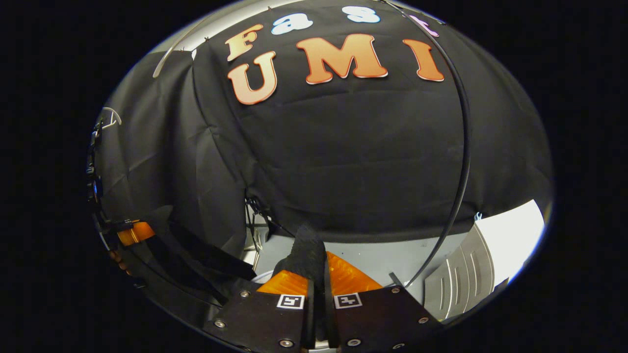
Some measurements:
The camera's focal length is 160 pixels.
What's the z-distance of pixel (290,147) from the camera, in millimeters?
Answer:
811
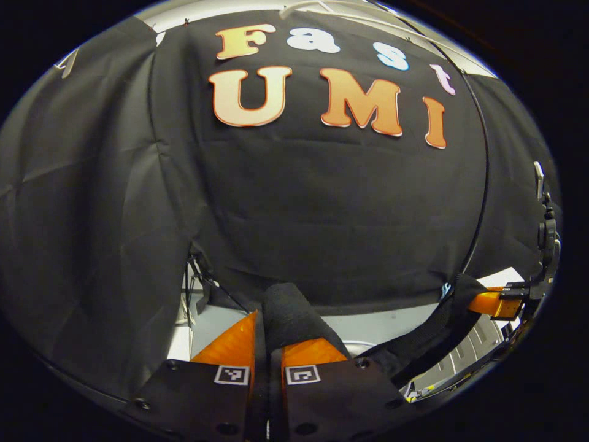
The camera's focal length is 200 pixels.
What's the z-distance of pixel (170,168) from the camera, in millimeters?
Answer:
638
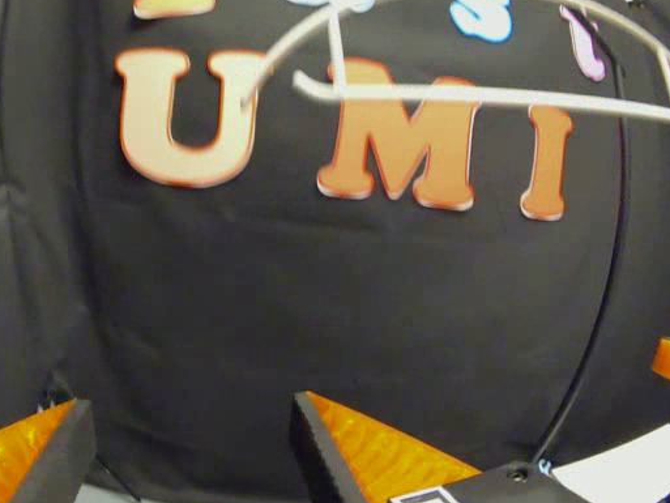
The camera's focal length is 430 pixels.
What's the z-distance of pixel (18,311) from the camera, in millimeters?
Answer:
671
